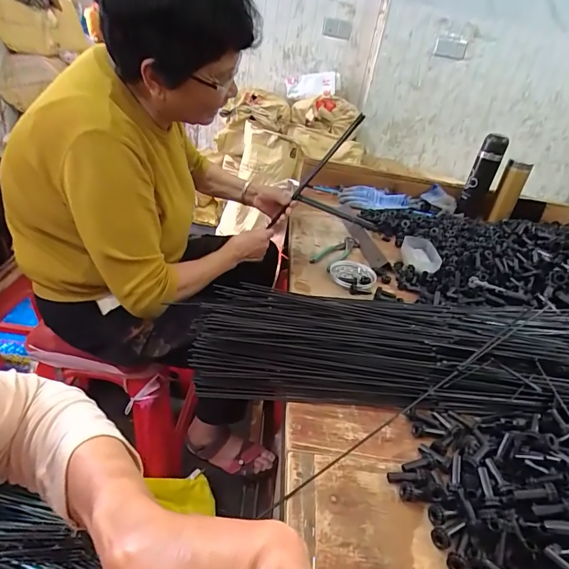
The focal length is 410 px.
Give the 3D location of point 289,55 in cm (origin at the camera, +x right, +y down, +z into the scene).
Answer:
(3.0, -137.5, 243.3)

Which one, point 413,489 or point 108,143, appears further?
point 108,143

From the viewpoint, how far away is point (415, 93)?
86.88 inches

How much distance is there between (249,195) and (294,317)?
18.70 inches

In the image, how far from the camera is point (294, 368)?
52.6cm

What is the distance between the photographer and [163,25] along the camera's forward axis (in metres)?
0.585

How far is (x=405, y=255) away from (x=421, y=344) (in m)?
0.399

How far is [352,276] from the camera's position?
0.790m

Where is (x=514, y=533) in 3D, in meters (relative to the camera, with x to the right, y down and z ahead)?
(0.214, 0.232, 0.378)

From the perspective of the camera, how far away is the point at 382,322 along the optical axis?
595mm

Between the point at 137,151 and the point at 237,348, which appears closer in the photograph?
the point at 237,348

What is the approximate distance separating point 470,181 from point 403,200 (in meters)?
0.183

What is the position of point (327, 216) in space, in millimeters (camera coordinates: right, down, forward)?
(107, -169, 1003)

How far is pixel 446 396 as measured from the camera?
1.708 feet

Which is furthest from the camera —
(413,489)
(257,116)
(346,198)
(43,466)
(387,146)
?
(387,146)

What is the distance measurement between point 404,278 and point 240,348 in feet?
1.365

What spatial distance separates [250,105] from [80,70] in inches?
64.43

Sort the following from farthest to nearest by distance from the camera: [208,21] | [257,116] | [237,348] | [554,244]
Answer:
[257,116] → [554,244] → [208,21] → [237,348]

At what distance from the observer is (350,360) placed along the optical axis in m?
0.541

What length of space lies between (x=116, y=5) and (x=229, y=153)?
169.2 centimetres

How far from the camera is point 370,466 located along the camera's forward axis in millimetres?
449

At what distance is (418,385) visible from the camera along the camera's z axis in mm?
524

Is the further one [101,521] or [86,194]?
[86,194]
